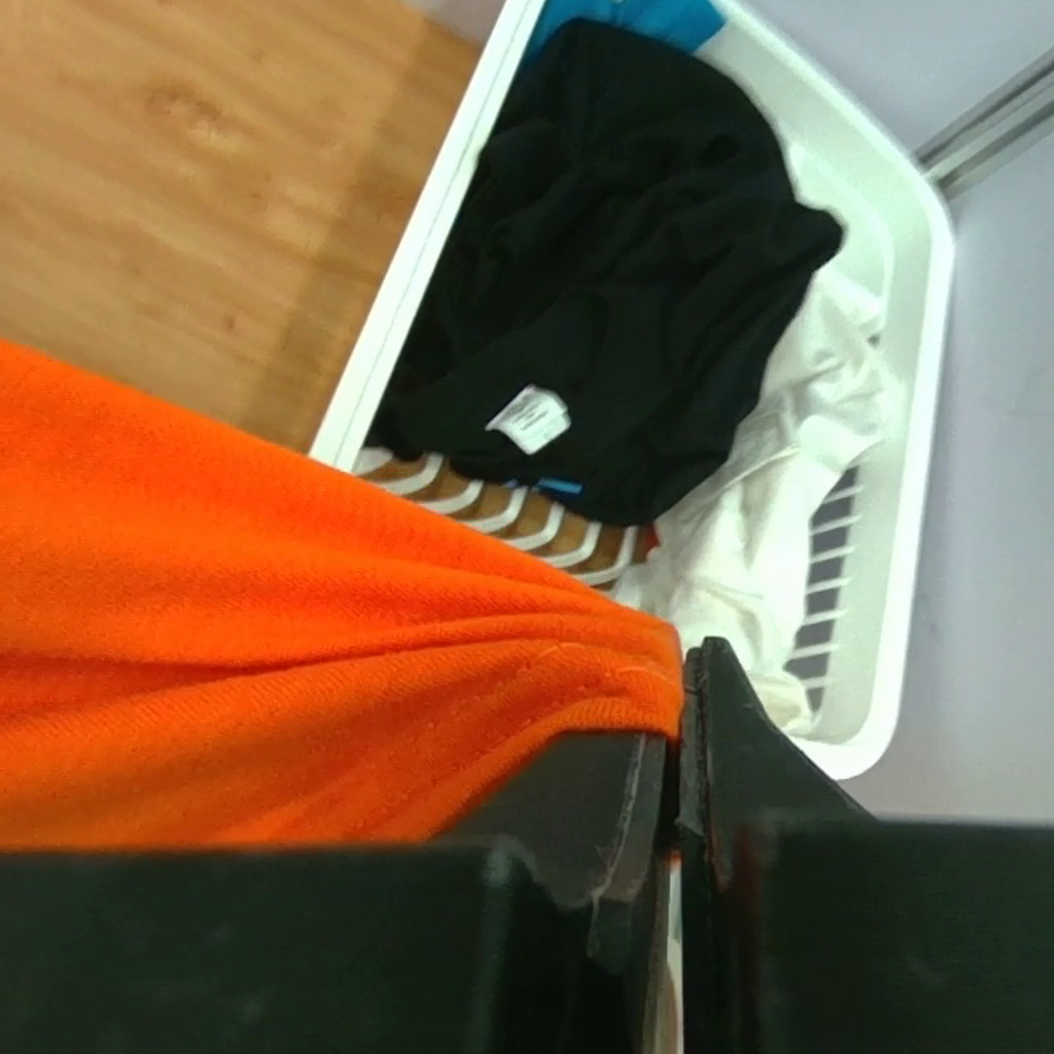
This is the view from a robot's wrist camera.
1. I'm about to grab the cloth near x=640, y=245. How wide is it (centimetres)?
16.2 centimetres
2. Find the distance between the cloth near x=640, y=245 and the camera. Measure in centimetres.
47.8 centimetres
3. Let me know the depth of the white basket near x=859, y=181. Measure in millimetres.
667 millimetres
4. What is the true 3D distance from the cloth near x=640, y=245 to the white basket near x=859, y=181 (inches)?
9.9 inches
